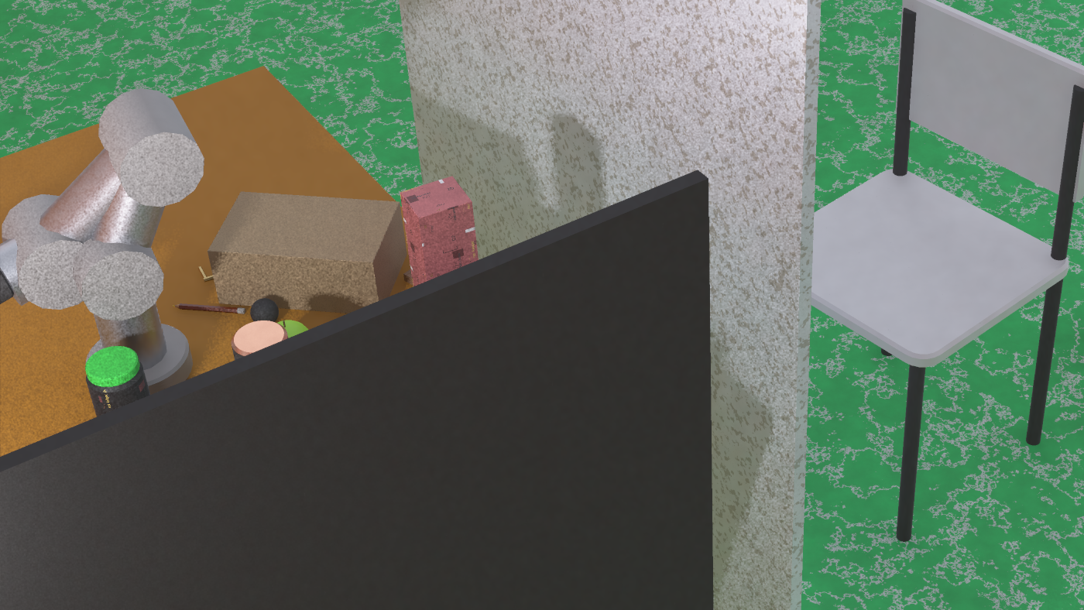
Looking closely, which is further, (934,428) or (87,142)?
(934,428)

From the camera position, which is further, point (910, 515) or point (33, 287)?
point (910, 515)

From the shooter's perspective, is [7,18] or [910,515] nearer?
[910,515]

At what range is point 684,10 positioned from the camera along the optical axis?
93.33 inches

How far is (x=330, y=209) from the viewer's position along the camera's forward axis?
2631 mm

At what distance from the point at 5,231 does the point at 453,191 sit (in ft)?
1.95

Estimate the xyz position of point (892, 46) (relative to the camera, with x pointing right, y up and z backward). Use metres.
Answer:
(0.922, 0.681, -4.812)

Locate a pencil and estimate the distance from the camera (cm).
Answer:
(210, 308), 261.4 cm

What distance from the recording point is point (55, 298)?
94.15 inches

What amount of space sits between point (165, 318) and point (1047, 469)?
5.953 feet

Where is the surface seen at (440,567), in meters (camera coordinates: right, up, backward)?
(-0.113, -0.291, -2.026)

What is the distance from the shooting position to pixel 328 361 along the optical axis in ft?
5.84

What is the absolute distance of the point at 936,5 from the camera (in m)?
3.30

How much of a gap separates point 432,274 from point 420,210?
0.10 m

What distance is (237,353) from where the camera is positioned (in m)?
2.38

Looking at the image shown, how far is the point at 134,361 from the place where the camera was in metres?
2.34

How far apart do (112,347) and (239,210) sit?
1.183 feet

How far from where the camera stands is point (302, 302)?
8.522 ft
